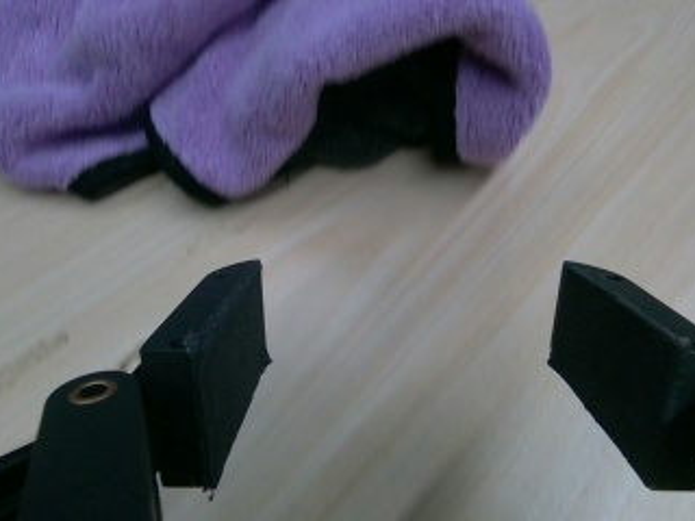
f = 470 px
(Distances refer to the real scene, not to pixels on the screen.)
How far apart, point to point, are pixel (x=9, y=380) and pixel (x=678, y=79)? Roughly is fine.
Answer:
297 millimetres
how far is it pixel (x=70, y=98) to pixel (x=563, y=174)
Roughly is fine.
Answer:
190 millimetres
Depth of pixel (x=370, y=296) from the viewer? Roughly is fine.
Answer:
160 millimetres
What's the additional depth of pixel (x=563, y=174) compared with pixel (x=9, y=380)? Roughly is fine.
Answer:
36 millimetres
